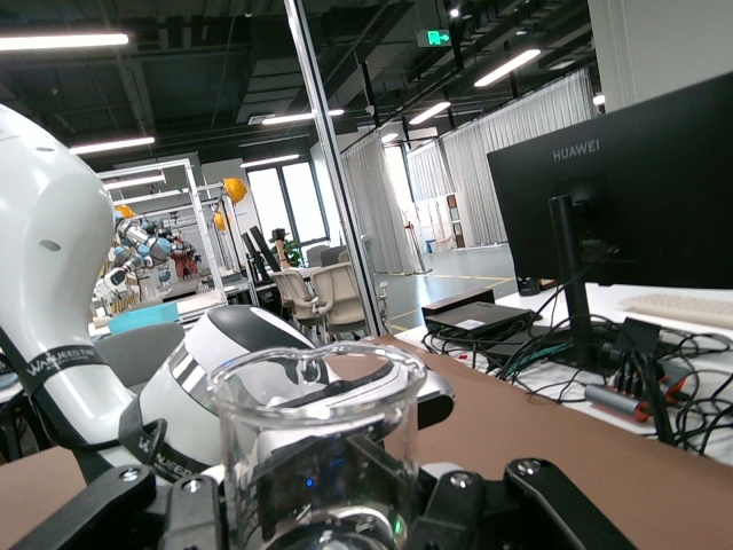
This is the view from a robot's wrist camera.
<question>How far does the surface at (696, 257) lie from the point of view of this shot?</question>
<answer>0.702 m</answer>
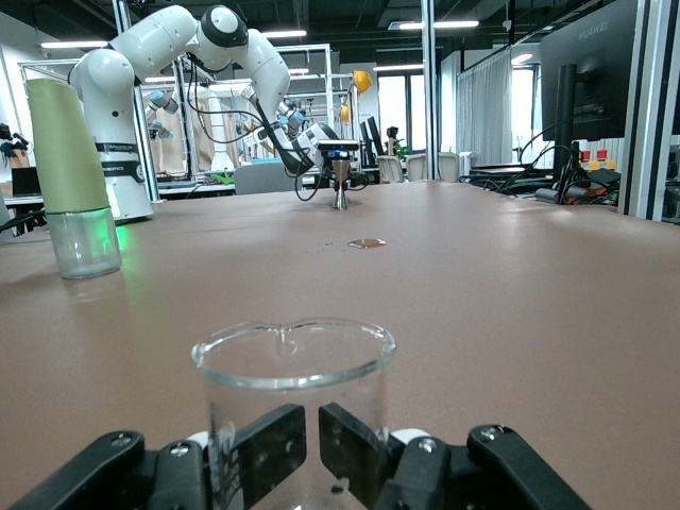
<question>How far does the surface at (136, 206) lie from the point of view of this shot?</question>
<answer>1.026 m</answer>
